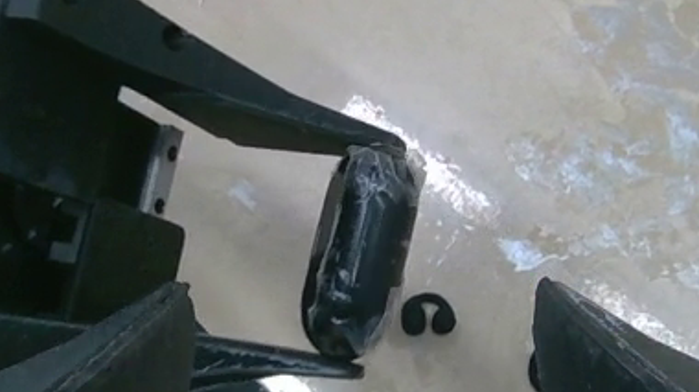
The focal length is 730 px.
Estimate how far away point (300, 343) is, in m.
0.383
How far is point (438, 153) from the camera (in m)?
0.394
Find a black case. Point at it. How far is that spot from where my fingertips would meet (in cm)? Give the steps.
Where the fingertips would meet: at (361, 297), depth ~ 14.9 cm
Black case: at (363, 245), depth ~ 21.2 cm
Ahead = object depth - fingertip depth = 21.2 - 14.9 = 6.3 cm
Right of the fingertips ~ 0.0 cm
Down from the fingertips ~ -0.8 cm
Distance = sqrt(ahead**2 + right**2 + down**2) = sqrt(6.3**2 + 0.0**2 + (-0.8)**2) = 6.4 cm
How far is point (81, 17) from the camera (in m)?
0.194
